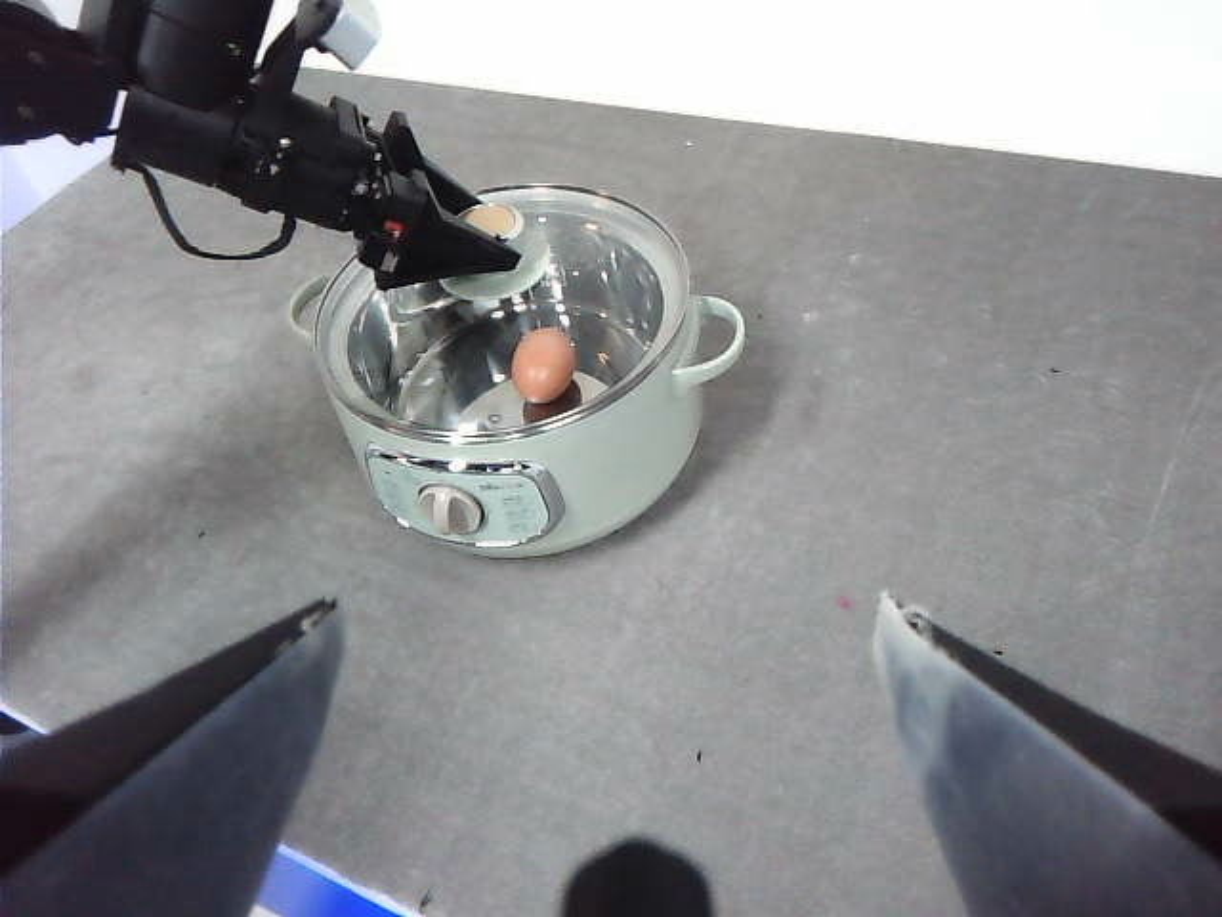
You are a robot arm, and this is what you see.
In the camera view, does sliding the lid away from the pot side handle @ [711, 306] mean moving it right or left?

Left

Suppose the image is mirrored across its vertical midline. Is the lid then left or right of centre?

Right

